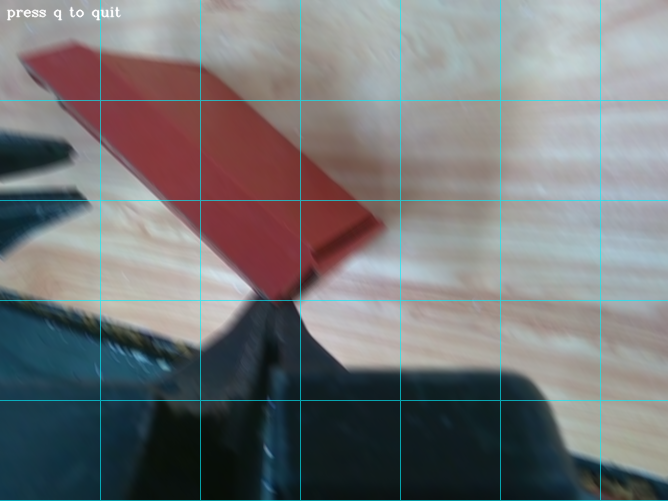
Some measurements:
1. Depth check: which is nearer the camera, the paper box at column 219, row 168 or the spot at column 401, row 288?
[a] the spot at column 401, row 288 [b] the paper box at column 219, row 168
[b]
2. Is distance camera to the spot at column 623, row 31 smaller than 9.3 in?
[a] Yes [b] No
[a]
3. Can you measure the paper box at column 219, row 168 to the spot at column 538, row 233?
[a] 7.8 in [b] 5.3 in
[b]
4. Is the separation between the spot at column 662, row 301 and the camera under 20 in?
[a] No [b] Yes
[b]
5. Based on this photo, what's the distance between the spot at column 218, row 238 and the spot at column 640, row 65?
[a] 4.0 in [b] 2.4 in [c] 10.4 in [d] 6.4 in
[d]
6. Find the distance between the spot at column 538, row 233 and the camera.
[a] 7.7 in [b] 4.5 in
[a]
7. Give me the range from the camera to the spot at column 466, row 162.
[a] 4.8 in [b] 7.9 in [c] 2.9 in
[b]
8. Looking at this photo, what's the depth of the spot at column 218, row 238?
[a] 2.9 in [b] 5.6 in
[b]
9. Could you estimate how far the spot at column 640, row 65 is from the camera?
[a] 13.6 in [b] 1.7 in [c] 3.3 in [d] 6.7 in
[d]
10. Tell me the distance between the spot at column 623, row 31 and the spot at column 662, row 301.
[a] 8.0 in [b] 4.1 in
[b]
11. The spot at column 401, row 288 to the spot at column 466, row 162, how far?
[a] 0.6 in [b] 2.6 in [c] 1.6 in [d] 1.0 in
[b]
